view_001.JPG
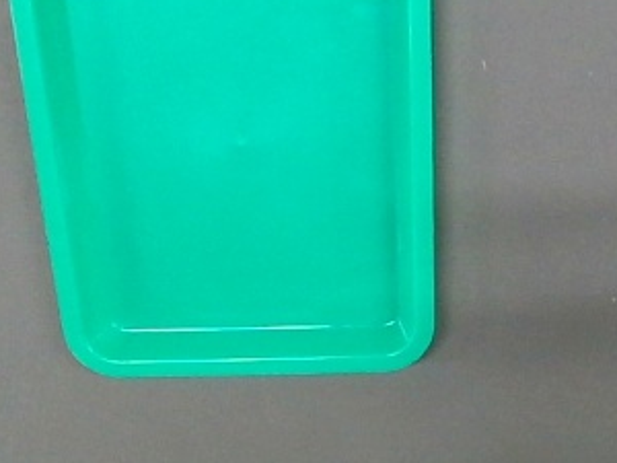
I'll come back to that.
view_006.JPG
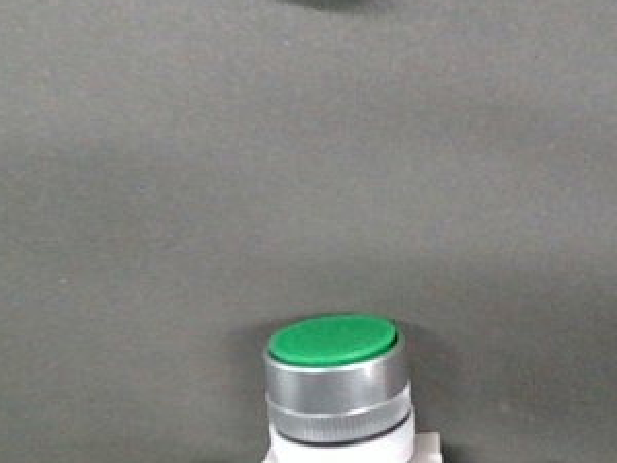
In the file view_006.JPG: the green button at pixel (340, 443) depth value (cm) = 14.3
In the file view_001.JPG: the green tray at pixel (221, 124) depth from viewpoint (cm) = 55.7
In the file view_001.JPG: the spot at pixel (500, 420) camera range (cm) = 60.2
